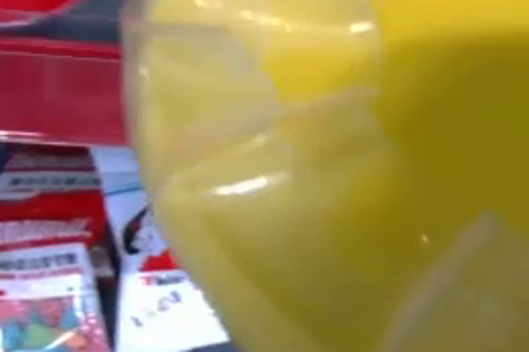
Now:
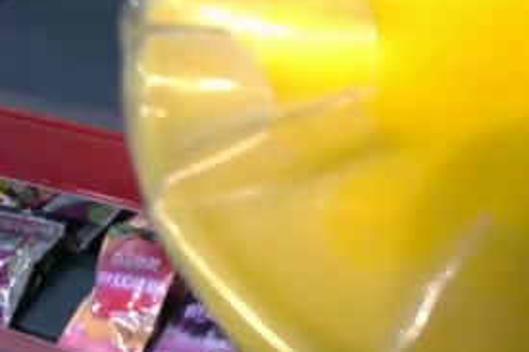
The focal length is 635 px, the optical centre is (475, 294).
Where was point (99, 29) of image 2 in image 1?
out of view
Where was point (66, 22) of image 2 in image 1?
out of view
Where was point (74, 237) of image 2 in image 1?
out of view
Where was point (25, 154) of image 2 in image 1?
out of view
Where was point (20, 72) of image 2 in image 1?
out of view
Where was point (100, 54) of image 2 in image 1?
out of view
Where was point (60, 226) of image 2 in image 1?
out of view
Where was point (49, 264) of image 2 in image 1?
out of view
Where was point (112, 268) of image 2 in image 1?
out of view
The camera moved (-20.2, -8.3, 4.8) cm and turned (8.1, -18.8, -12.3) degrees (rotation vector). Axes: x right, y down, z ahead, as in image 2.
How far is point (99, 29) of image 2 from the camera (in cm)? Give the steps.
Same point in image 1: out of view, so can't triangulate
Depth ≈ 36.2 cm
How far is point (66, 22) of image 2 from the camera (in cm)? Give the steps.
Same point in image 1: out of view, so can't triangulate
Depth ≈ 36.8 cm
